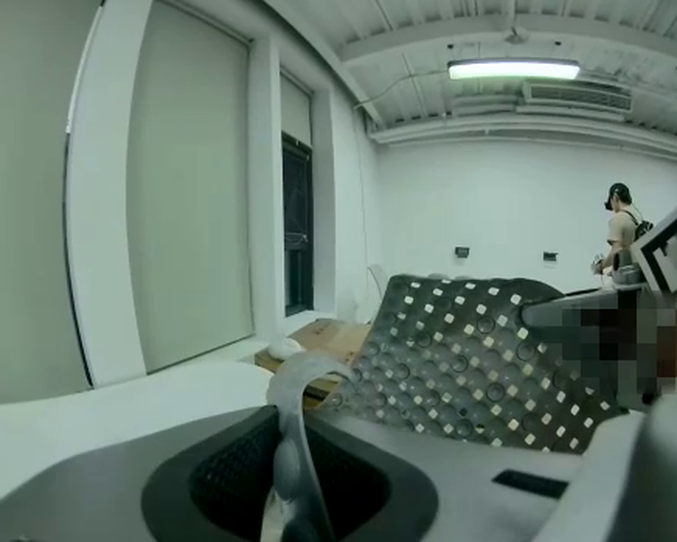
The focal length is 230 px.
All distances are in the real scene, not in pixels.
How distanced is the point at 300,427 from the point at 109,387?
0.987 metres

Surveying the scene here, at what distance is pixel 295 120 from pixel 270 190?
3.288ft

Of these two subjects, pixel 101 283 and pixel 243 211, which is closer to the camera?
pixel 101 283

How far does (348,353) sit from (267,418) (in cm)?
105.6

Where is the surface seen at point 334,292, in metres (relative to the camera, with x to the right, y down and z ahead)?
(-0.034, 0.208, 2.266)

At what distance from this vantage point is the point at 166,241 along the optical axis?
0.918 m

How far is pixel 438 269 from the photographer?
3.200m

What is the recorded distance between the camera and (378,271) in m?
2.253

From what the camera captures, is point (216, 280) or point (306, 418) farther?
point (216, 280)

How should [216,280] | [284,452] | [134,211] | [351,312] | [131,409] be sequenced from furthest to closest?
[351,312], [216,280], [134,211], [131,409], [284,452]

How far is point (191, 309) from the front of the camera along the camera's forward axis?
3.450 feet

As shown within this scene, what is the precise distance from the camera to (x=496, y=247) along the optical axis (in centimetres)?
292.4

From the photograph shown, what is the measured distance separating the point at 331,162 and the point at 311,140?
31.4 centimetres

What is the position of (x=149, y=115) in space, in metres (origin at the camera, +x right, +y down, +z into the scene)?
(-0.825, -0.767, 0.774)

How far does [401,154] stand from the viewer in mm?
3208

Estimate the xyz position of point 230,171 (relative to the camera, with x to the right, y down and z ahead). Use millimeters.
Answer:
(-623, -618, 1269)

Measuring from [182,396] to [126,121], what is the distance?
3.563 ft

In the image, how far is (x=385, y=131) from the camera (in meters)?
2.976

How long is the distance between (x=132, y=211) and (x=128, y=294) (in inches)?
14.86

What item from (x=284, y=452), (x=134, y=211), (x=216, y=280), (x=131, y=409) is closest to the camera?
(x=284, y=452)

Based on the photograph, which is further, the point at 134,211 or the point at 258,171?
the point at 258,171

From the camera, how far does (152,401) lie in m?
0.570

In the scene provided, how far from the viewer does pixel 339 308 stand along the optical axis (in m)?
2.359
